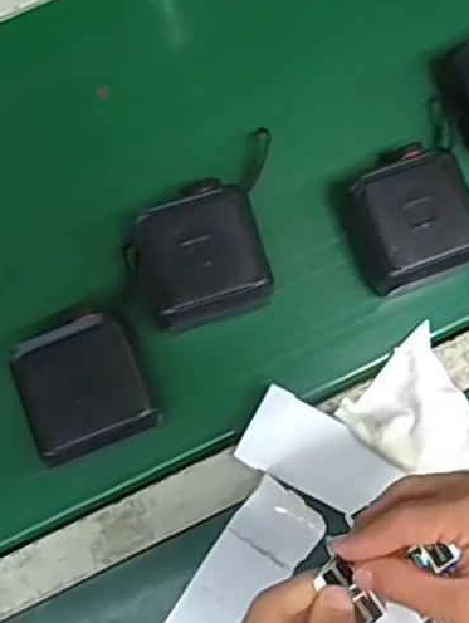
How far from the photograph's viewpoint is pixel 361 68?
0.841m

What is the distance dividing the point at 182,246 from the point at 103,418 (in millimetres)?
133

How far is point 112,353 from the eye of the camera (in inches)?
21.35

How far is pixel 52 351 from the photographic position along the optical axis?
0.539 meters

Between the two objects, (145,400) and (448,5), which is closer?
(145,400)

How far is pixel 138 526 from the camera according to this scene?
56.5cm

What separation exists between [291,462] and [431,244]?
188 millimetres

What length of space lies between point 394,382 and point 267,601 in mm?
222

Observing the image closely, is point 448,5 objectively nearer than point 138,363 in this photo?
No

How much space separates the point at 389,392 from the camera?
0.558 metres

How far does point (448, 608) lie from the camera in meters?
0.354

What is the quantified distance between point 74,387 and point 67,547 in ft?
0.395

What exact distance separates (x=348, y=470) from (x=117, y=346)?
18.9 cm

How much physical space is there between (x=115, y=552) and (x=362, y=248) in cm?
28.9

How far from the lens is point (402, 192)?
21.25 inches

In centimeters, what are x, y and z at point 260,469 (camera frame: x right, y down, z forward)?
(2.0, 11.2, 54.6)

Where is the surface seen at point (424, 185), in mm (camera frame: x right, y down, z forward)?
(139, -93, 540)

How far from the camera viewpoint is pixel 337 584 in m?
0.389

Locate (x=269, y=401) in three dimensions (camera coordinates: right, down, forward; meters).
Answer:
(0.026, 0.064, 0.548)

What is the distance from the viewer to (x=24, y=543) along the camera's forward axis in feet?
1.867
